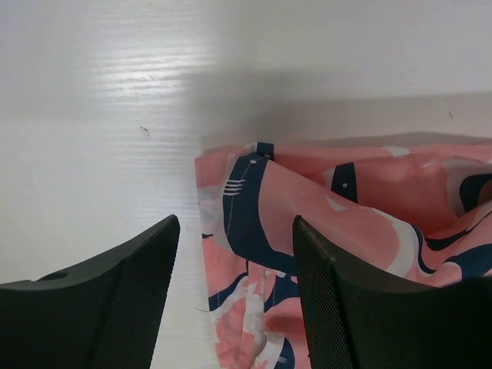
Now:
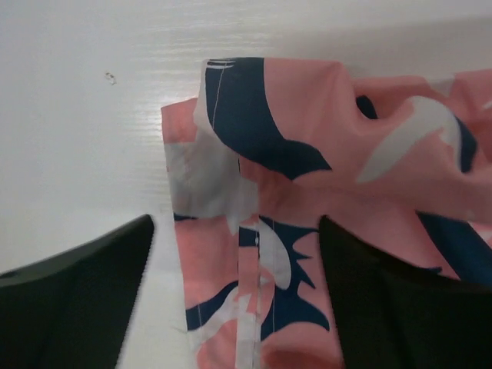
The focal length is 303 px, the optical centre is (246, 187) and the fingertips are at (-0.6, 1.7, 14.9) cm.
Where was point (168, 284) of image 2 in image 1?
[195, 282]
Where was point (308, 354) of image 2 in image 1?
[296, 317]
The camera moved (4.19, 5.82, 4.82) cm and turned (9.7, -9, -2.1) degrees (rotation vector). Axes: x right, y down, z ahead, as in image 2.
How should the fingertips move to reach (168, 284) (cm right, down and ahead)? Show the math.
In image 1: (195, 282)
Lens distortion: small
Corrected for the turn = (195, 282) rotated by (-9.7, 9, 2.1) degrees = (237, 339)
Parallax in x = 237 - 168 = 69 px
Pixels from centre = 237 - 246 = -9 px
Depth = (focal length * move right - pixels from centre * move ahead) / parallax = (303 * 4.19 - (-9) * 4.82) / 69 = (1269.57 - (-43.38)) / 69 = 1312.95 / 69 = 19.0 cm
Right of the camera = (x - centre x) * depth / focal length = (168 - 246) * 19.0 / 303 = -4.9 cm
Down from the camera = (y - centre y) * depth / focal length = (284 - 187) * 19.0 / 303 = 6.1 cm
From the fingertips = (right, down, depth) - fingertips = (-4.9, 6.1, 19.0) - (-0.6, 1.7, 14.9) = (-4.3, 4.4, 4.1) cm
Between the fingers? no
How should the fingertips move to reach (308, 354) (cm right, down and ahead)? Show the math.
In image 1: (296, 317)
Lens distortion: small
Corrected for the turn = (296, 317) rotated by (-9.7, 9, 2.1) degrees = (348, 393)
Parallax in x = 348 - 308 = 40 px
Pixels from centre = 348 - 246 = 102 px
Depth = (focal length * move right - pixels from centre * move ahead) / parallax = (303 * 4.19 - 102 * 4.82) / 40 = (1269.57 - 491.64) / 40 = 777.93 / 40 = 19.4 cm
Right of the camera ~ 4.1 cm
Down from the camera ~ 10.8 cm
From the fingertips = (right, down, depth) - fingertips = (4.1, 10.8, 19.4) - (-0.6, 1.7, 14.9) = (4.7, 9.1, 4.5) cm
Between the fingers? no
